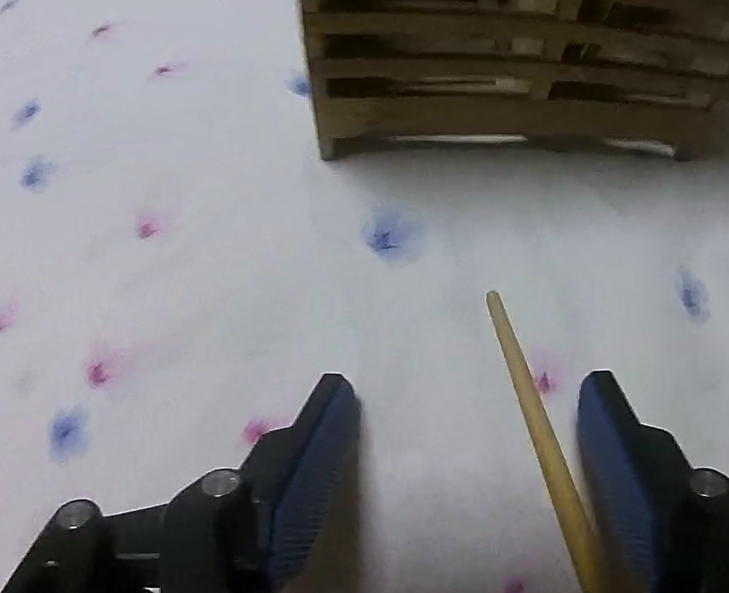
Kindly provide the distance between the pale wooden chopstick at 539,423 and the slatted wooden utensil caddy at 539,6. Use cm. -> 10.9 cm.
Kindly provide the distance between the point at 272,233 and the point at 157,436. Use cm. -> 6.8 cm.
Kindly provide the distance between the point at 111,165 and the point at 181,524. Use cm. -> 13.6 cm.
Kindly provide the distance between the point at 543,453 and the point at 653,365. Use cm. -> 4.3 cm.
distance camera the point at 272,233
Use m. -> 0.156 m.
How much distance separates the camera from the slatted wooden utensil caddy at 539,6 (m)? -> 0.114 m.
